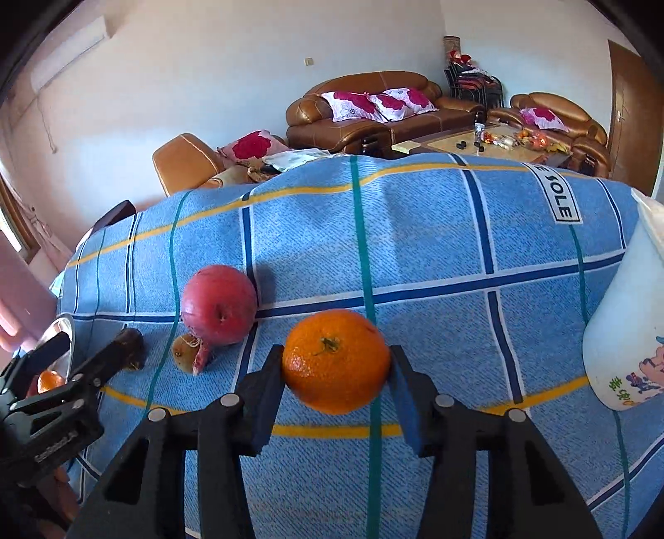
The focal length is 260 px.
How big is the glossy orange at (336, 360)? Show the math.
Physical size ≈ 4.3 cm
Edge pixels: (287, 384), (383, 338)
Apparent size = √((383 - 287)² + (384 - 338)²) = 106 px
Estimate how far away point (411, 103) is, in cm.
195.7
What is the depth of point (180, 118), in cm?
153.6
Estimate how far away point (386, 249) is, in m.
0.15
